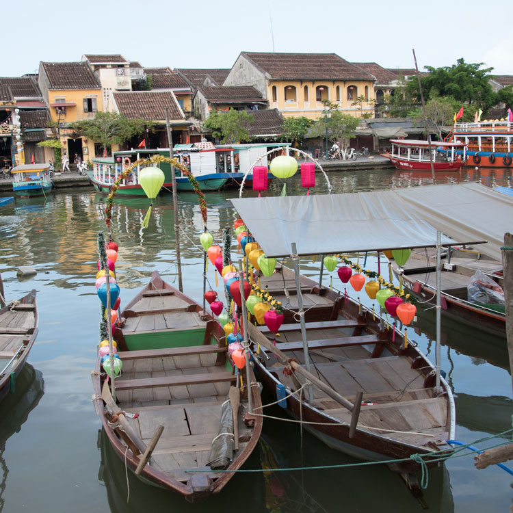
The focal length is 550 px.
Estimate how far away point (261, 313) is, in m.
6.576
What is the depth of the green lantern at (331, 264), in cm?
867.2
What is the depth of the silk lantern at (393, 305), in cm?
686.3
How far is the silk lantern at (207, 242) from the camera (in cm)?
852.3
